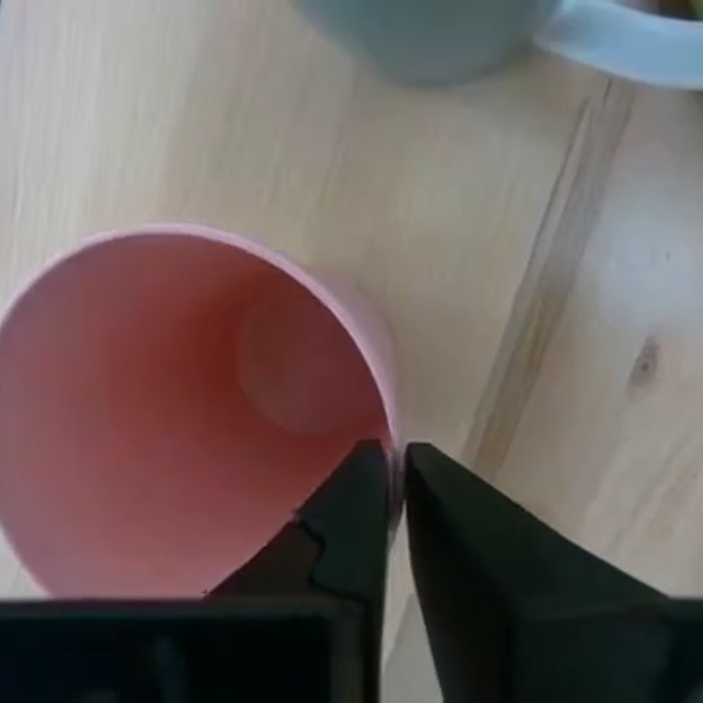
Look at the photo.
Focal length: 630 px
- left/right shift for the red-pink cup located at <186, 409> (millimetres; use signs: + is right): -52
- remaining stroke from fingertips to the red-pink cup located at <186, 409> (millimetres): 63
